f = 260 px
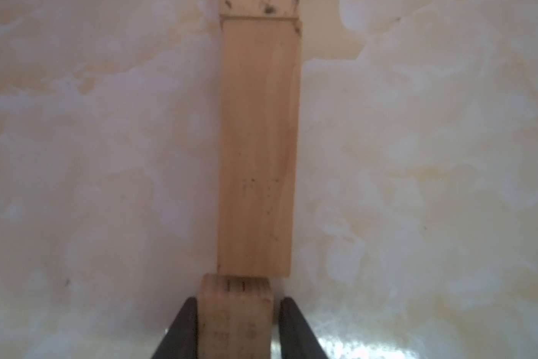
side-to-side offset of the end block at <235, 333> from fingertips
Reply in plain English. The horizontal offset in the image from the tool tip to the end block at <235, 333> is 0.2cm to the left.
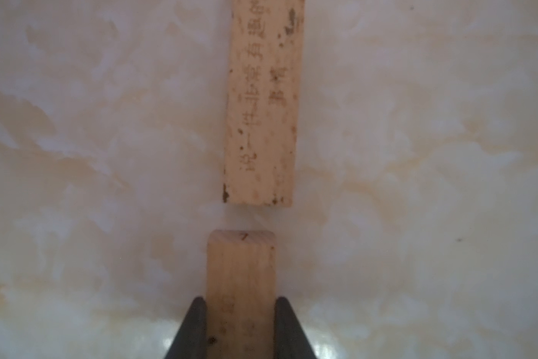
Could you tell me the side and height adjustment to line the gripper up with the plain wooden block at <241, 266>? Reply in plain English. Before approaching the plain wooden block at <241, 266>, the arm must first move 0.0cm to the right and 2.2cm up.
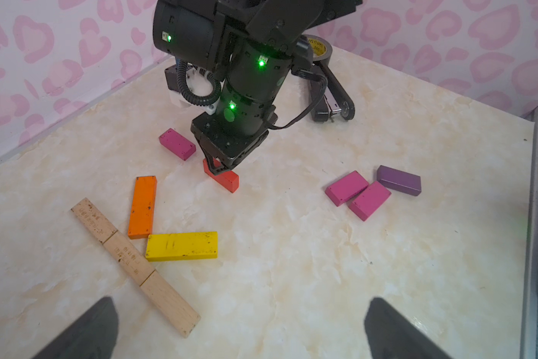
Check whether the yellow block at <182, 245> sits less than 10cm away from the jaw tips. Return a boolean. false
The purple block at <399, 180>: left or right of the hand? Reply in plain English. To line up with the purple block at <399, 180>, the gripper must shift right.
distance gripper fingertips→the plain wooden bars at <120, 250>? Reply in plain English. The distance separating the plain wooden bars at <120, 250> from the fingertips is 28.2cm.
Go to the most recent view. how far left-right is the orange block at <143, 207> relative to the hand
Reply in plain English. Seen from the wrist camera, the orange block at <143, 207> is offset from the fingertips by 13.8cm to the left.
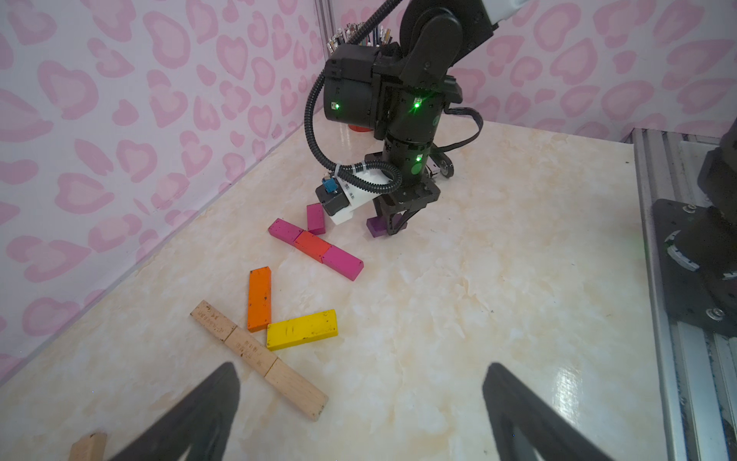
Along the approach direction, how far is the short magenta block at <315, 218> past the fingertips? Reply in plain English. Looking down the gripper's axis, the fingertips are behind the short magenta block at <315, 218> by 35.0cm.
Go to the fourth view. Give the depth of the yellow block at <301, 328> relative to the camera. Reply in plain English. The distance between the lens and the yellow block at <301, 328> is 33.4cm.
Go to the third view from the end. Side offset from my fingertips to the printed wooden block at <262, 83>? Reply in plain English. Lining my fingers up with the printed wooden block at <262, 83> takes a sideways move of 0.7cm to the right.
